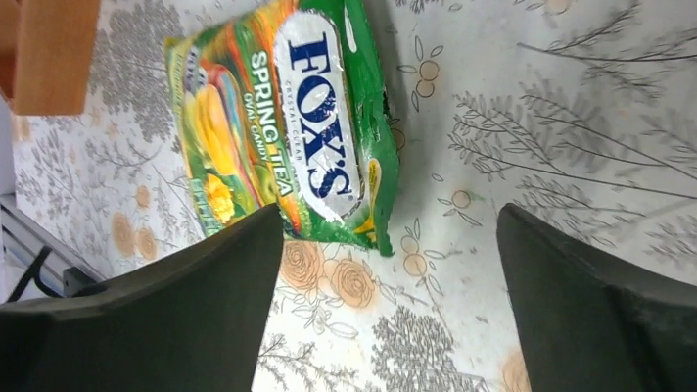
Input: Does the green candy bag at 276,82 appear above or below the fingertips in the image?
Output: above
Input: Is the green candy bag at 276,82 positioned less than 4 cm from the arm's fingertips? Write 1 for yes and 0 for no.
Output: 0
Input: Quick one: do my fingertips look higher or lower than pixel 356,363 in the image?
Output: higher
